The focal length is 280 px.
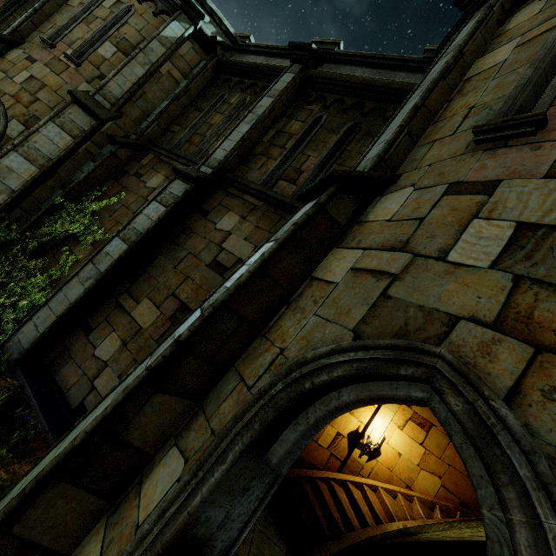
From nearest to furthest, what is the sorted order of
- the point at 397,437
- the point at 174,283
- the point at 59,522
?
the point at 59,522
the point at 174,283
the point at 397,437

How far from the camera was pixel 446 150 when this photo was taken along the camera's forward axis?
3.02 m

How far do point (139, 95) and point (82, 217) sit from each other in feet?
13.7

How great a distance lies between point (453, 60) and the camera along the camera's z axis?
3.73 meters

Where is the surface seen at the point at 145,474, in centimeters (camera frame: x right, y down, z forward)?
(-127, 188, 266)

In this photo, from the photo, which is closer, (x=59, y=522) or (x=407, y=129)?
(x=59, y=522)

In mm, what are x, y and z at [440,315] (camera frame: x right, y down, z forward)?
(1076, 250, 1836)

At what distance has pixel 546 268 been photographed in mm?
1679

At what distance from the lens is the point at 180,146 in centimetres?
817

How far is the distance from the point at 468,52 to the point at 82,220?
8.71 m

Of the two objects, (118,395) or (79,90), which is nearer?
(118,395)

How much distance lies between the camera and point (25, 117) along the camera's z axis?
25.0 ft

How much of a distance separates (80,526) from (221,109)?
9386 mm

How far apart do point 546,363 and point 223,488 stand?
2.18 meters

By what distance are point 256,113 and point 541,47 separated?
5563 millimetres

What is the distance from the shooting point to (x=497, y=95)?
118 inches

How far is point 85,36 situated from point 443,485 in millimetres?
16850

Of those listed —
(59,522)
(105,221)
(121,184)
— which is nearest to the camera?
(59,522)

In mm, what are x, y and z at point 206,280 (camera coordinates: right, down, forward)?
(-1438, 44, 5578)

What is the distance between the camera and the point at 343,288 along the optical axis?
259 centimetres

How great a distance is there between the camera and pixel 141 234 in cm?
587

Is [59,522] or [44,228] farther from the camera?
[44,228]

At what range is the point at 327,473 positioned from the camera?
8.37 meters
